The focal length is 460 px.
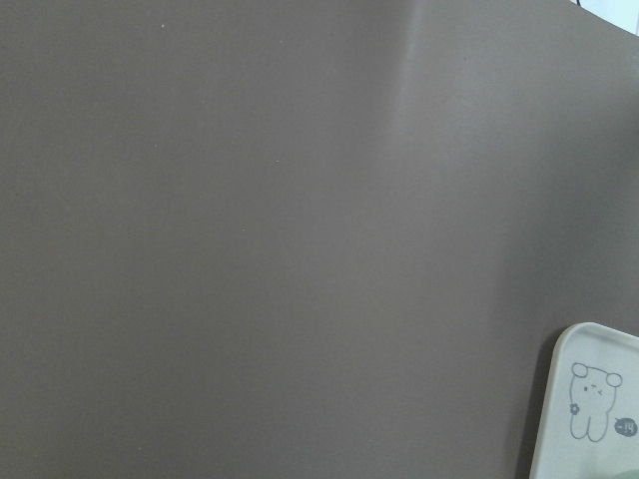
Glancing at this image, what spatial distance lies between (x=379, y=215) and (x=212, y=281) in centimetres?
13.5

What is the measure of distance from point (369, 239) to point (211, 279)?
0.12 metres

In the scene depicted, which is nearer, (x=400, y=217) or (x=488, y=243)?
(x=400, y=217)

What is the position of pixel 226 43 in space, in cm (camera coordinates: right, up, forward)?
(-6.7, 14.2, 33.0)

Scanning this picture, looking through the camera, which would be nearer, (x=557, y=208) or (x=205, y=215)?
(x=205, y=215)

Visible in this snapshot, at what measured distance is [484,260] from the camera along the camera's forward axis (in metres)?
0.38

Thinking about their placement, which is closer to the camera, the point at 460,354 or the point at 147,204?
the point at 147,204

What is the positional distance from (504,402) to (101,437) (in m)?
0.30

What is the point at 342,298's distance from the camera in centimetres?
34.2

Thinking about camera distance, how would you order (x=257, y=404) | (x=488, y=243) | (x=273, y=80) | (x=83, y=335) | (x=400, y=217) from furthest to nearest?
(x=488, y=243), (x=400, y=217), (x=273, y=80), (x=257, y=404), (x=83, y=335)

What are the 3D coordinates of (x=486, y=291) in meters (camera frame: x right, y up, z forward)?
(0.137, -0.041, 0.380)

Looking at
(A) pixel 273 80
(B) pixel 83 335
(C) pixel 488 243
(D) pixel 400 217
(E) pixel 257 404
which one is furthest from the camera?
(C) pixel 488 243

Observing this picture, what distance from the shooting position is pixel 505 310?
385 mm

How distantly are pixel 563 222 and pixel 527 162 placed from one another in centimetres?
6.3

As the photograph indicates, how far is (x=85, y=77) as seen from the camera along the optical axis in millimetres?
300

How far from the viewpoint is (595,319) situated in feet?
1.36

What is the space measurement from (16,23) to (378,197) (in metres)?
0.27

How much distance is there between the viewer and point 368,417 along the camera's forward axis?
0.34m

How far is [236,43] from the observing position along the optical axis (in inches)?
13.08

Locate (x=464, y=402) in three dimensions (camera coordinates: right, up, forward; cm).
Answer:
(11.4, -12.7, 36.6)

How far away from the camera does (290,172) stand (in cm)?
33.7

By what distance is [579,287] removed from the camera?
41.0 centimetres

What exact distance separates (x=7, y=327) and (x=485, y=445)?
1.145 feet
